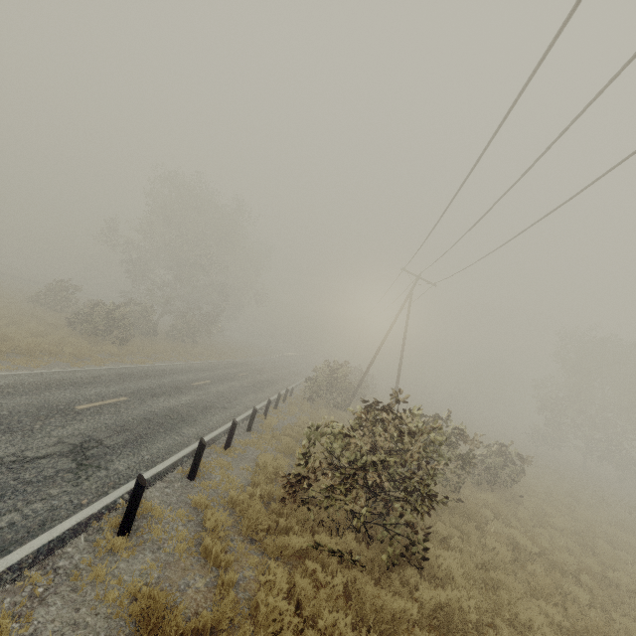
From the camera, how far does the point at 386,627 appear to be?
216 inches

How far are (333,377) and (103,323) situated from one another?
1624cm

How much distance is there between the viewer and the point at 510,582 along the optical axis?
742 cm

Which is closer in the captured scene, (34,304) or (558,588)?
(558,588)

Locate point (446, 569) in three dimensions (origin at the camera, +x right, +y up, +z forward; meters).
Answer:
(3.01, -5.90, 7.45)

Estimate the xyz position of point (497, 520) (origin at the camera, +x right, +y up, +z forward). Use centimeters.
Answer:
(682, -769, 1209)

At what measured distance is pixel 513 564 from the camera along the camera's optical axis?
895 centimetres

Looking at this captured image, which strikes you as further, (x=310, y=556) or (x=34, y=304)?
(x=34, y=304)

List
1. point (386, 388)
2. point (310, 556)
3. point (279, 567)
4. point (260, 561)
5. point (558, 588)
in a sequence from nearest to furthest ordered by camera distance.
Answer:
point (279, 567) < point (260, 561) < point (310, 556) < point (558, 588) < point (386, 388)

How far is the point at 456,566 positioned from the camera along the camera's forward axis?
7691 mm

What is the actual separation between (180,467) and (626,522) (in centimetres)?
2215

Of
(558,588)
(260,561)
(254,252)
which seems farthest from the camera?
(254,252)

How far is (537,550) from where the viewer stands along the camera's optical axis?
9.81 meters

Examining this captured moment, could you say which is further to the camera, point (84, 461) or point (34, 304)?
point (34, 304)

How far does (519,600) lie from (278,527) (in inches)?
216

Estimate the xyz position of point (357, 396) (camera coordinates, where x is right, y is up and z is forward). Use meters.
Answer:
(3.68, -7.31, 29.80)

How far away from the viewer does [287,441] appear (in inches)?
482

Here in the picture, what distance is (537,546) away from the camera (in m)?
10.3

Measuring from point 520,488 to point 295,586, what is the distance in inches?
650

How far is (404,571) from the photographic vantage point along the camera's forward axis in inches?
276

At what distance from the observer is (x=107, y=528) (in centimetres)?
578

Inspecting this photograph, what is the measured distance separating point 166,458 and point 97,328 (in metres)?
17.1

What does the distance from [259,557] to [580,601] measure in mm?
8375
